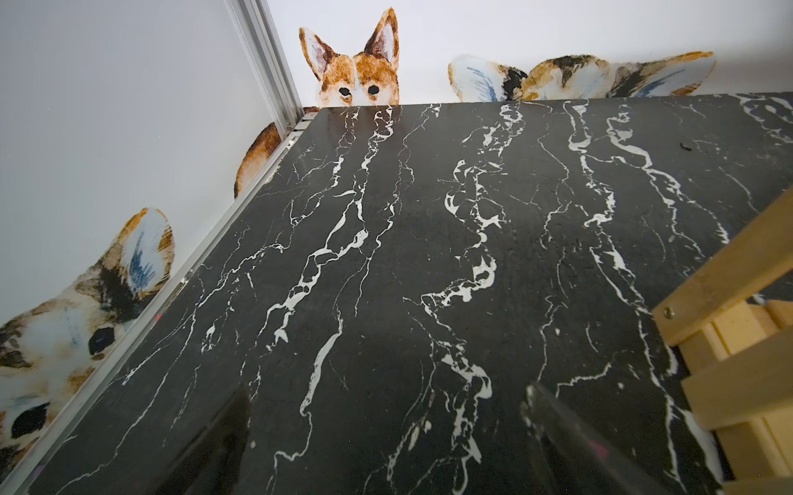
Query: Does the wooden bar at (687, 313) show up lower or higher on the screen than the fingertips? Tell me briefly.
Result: The wooden bar at (687, 313) is higher in the photo.
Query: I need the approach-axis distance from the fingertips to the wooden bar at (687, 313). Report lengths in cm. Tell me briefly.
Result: 5.0cm forward.
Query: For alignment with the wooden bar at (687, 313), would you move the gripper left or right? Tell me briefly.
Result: Right!
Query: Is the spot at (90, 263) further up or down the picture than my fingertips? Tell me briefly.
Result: In the picture, the spot at (90, 263) appears further up.
